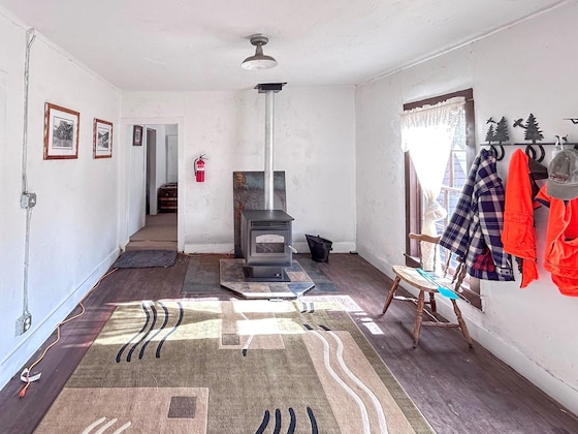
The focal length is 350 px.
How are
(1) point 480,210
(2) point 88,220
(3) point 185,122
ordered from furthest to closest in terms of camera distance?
(3) point 185,122
(2) point 88,220
(1) point 480,210

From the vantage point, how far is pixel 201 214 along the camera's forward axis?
5080 millimetres

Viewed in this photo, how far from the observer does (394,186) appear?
3975mm

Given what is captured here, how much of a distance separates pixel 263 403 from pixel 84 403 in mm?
990

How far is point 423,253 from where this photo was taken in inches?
124

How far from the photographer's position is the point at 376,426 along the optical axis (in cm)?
184

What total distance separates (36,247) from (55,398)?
110 centimetres

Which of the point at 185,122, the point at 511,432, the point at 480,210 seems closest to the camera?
the point at 511,432

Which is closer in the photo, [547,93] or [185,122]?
[547,93]

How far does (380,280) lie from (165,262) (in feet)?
8.88

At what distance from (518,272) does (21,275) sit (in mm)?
3322

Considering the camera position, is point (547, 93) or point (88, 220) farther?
point (88, 220)

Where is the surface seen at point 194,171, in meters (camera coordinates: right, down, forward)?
(-1.35, -0.66, 4.99)

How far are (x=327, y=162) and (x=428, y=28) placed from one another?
2.65 m

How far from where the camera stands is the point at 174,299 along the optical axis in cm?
345

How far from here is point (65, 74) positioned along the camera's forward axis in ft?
9.70

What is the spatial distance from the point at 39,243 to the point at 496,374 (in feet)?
10.9

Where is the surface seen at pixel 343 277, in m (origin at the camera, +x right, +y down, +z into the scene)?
(0.64, 0.71, 4.18)

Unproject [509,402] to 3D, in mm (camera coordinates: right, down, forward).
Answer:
(1253, 1052, 2058)

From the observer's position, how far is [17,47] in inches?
86.8

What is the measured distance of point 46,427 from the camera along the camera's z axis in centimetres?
178

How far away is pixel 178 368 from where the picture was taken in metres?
2.30
